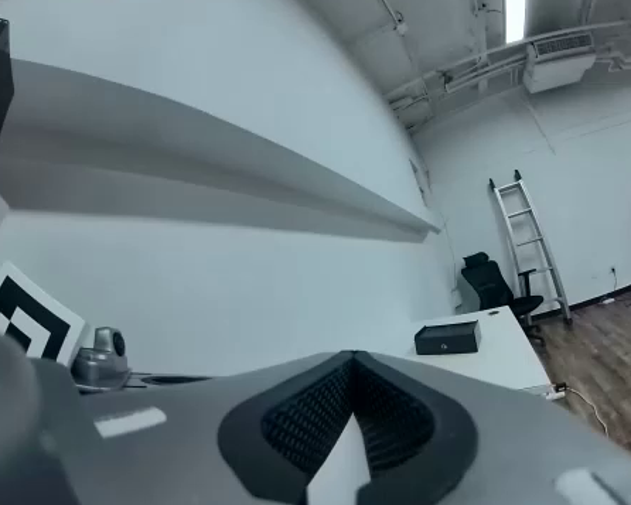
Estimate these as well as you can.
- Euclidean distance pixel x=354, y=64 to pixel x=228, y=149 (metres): 1.85
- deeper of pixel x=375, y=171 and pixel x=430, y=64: pixel x=430, y=64
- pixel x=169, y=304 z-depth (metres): 0.39
